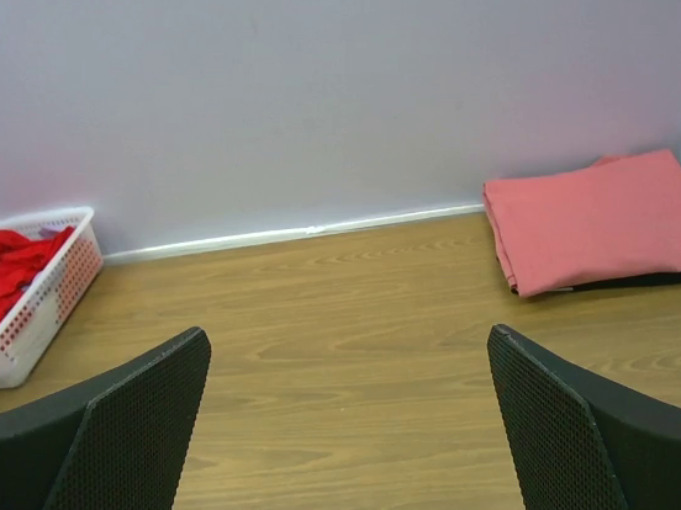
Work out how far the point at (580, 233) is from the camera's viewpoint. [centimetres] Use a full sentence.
From the lens, the point at (580, 233) is about 57.9 centimetres away.
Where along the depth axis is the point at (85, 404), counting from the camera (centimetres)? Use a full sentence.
From where the picture was taken, the point at (85, 404) is about 8.9 centimetres away.
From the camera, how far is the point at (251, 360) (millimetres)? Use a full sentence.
The z-distance from the camera to the point at (251, 360) is 646 millimetres.
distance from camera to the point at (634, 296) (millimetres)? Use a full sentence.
The point at (634, 296) sits 554 millimetres from the camera.
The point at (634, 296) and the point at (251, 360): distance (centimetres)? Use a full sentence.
Between the point at (634, 296) and the point at (251, 360), the distance is 48.6 centimetres.
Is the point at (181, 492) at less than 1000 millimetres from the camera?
yes
